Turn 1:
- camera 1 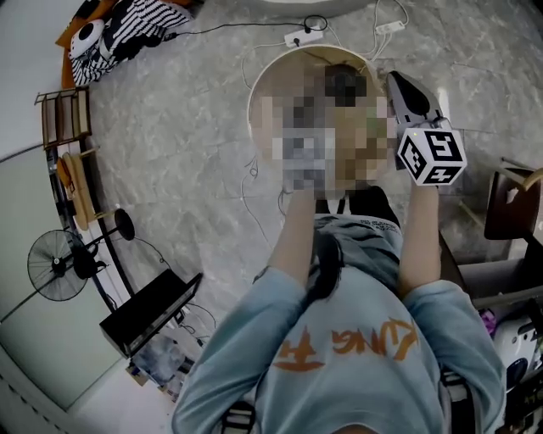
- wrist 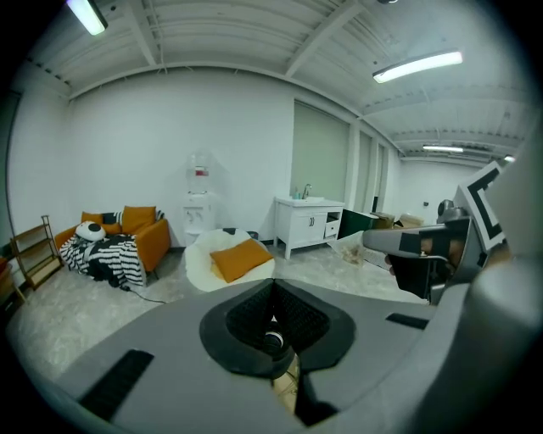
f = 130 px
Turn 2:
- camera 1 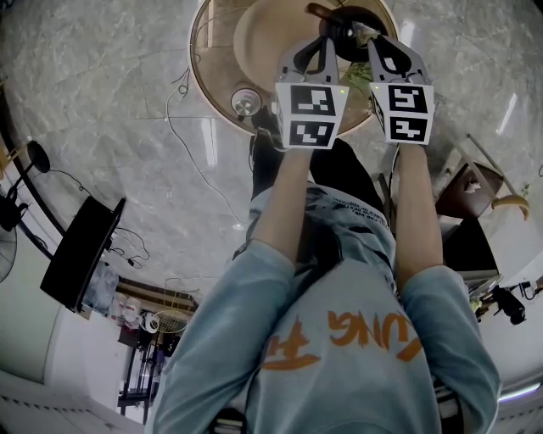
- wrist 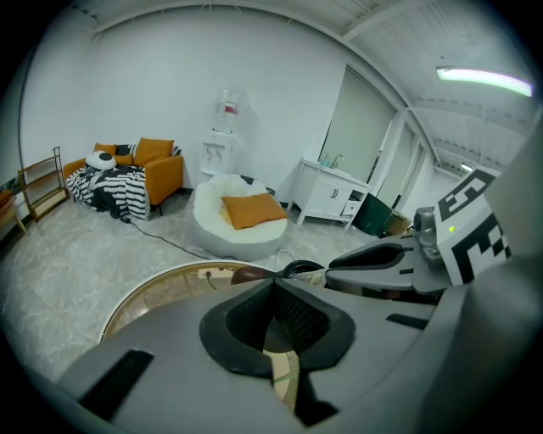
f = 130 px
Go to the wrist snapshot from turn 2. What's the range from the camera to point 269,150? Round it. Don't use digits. one hundred fifty-five centimetres
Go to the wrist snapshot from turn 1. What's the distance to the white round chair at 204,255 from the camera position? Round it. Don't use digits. one hundred eleven centimetres
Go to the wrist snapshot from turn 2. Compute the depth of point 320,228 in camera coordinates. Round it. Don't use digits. one hundred seventy-three centimetres
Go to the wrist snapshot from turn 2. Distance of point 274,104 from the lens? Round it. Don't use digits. one hundred twenty-six centimetres
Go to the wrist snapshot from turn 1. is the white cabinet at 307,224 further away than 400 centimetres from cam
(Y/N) N
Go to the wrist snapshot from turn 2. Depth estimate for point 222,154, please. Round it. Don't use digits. one hundred fourteen centimetres
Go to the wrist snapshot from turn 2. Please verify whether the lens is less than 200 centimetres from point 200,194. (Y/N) Y
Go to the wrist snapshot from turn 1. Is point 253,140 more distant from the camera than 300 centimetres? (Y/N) N
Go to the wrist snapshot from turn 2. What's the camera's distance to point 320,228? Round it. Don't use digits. one hundred seventy-five centimetres
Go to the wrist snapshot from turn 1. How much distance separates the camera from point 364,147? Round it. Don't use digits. two hundred sixty-seven centimetres
